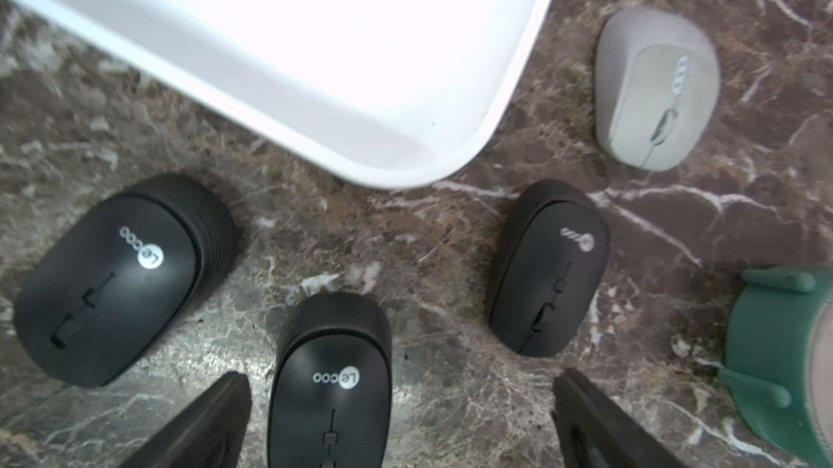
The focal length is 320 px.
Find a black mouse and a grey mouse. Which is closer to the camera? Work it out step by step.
Black mouse: pixel (332, 391), depth ≈ 14.6 cm
Grey mouse: pixel (655, 87), depth ≈ 19.0 cm
Compare the depths: 14.6 < 19.0
Closer: black mouse
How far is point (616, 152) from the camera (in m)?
0.203
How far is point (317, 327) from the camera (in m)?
0.151
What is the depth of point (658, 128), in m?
0.195
